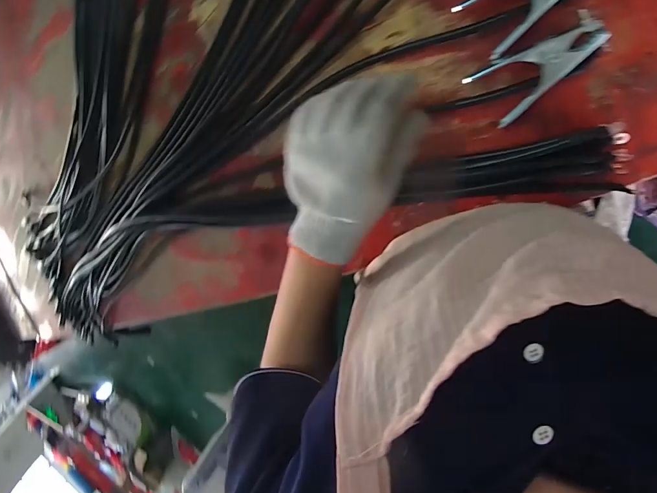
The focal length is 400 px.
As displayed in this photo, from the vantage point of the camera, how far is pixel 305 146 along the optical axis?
0.30 m

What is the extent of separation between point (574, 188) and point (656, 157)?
0.321ft

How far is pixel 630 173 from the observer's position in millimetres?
299

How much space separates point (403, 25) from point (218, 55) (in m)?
0.22

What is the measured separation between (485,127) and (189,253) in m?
0.46

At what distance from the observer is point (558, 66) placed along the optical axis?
0.894ft

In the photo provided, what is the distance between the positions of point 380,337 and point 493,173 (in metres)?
0.20

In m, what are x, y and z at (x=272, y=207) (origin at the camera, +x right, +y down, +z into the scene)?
(-0.071, -0.046, 0.495)

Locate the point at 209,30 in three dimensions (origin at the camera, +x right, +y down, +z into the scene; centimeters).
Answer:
(-15.8, -24.3, 41.1)

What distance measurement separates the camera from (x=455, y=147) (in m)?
0.36

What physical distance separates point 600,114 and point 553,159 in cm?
6.8

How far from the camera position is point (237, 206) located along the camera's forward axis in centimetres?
51.4

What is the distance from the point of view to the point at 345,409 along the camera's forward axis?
201 mm

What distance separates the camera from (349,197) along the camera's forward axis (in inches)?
11.67

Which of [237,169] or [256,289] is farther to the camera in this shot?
[256,289]

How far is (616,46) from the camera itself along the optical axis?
0.25 meters

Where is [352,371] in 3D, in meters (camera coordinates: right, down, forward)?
(0.011, 0.072, 0.222)

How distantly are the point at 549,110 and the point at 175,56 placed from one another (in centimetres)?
45.3

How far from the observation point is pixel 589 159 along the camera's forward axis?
0.30 m
